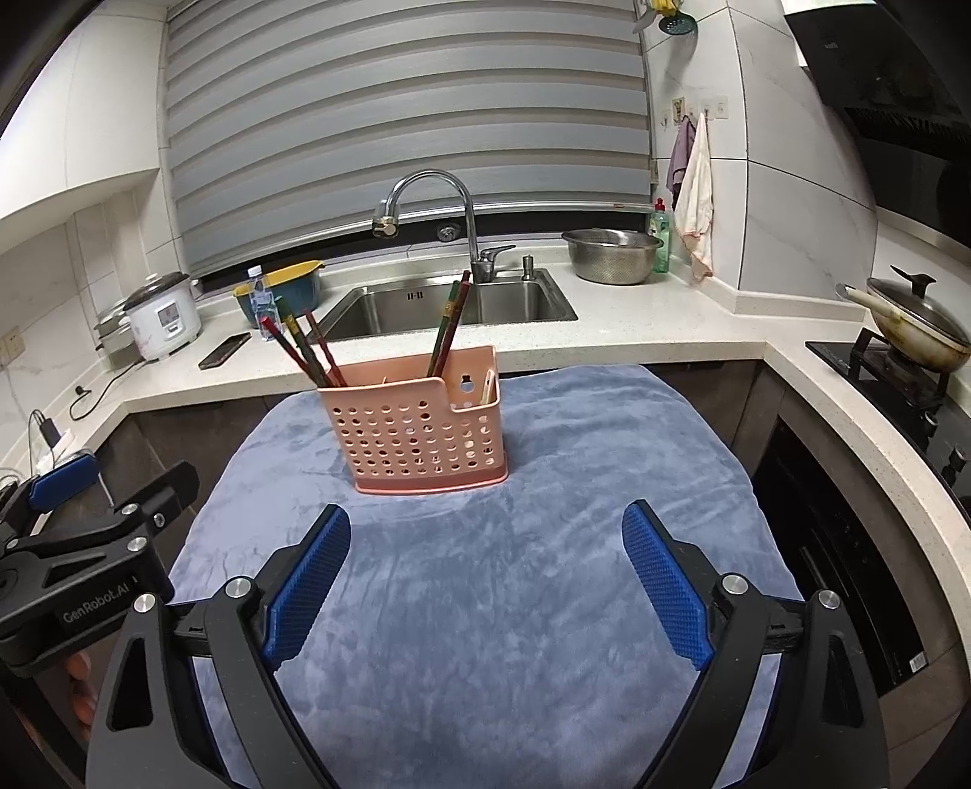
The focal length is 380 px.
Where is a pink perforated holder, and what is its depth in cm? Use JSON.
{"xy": [409, 434], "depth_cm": 38.0}
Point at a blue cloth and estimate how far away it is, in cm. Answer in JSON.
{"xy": [487, 642], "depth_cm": 26.6}
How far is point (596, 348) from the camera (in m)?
0.60
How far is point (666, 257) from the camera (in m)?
0.95
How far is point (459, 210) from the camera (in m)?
1.01
